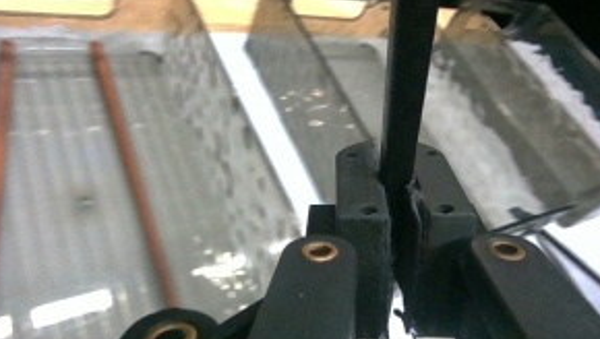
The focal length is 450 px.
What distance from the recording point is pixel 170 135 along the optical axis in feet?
1.037

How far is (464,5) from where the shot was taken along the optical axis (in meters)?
0.474

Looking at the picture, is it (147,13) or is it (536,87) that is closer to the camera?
(147,13)

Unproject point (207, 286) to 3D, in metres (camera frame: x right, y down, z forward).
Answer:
(-0.052, 0.066, 0.261)

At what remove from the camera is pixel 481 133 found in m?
0.375

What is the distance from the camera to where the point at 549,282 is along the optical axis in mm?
62

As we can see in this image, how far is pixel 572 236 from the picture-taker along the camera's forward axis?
1.340 feet

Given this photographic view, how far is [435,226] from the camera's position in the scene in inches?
3.00

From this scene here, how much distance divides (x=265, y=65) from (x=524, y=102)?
25.5 cm

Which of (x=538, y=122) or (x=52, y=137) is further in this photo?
(x=538, y=122)

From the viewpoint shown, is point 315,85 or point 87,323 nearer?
point 87,323

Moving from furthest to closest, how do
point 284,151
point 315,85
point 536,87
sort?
point 536,87 → point 284,151 → point 315,85

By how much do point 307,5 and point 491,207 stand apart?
0.794ft

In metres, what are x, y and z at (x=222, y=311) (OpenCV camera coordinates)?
(-0.042, 0.079, 0.255)

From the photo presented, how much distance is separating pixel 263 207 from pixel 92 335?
0.337ft

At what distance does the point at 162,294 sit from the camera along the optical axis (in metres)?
0.251

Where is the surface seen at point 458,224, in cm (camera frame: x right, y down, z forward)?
(2.8, 1.0, 7.6)

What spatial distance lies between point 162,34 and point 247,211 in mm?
165

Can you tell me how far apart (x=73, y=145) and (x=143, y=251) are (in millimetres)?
83

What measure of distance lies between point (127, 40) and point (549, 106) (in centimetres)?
36.9

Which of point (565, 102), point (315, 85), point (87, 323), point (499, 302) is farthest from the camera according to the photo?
point (565, 102)

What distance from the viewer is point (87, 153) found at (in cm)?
28.7

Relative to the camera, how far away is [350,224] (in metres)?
0.079
